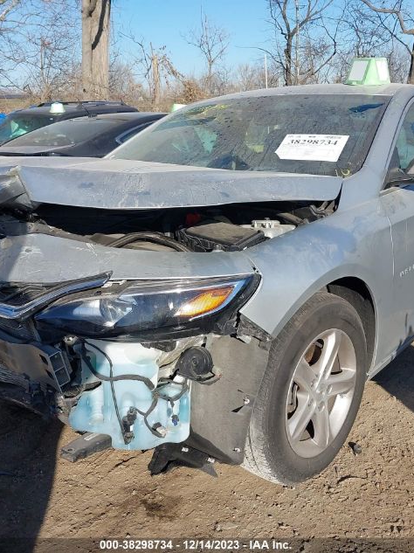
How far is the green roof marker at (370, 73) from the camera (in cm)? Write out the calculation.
Edge pixels: (345, 80), (390, 80)
Physical size parallel to the image plane ≈ 29.3 cm
Size in pixels = 390 - 345 = 45 px
Focal length ≈ 590 px
Distance = focal length * physical size / size in pixels = 590 * 29.3 / 45 = 384.2 cm
